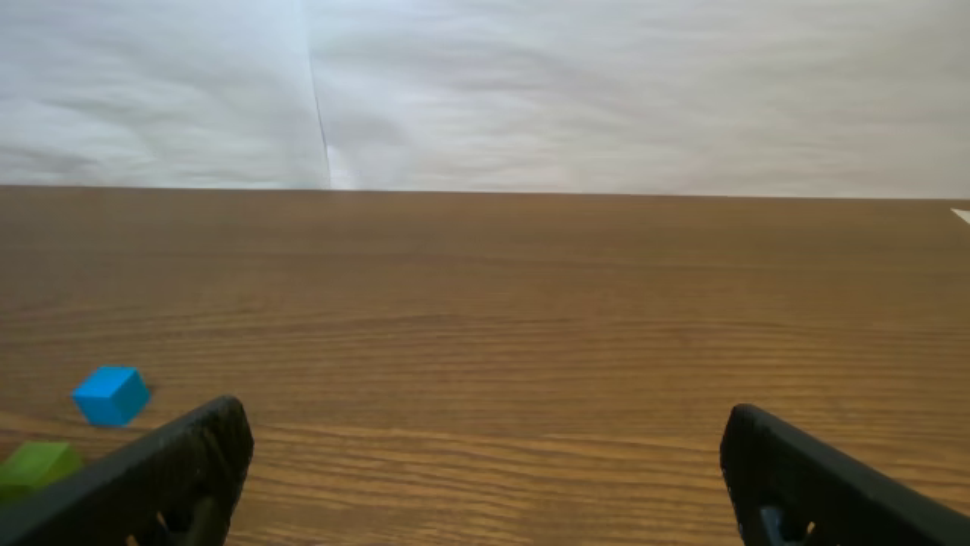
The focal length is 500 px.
[request] If the gripper's fingertips can travel only 60 centimetres, is the blue cube at (112, 392) out of reach? Answer in JSON.
[reply] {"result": false}
[request] Which sideways direction, as seen in the image, moves the gripper away from the green cube at (41, 461)? Answer in JSON.
[reply] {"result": "right"}
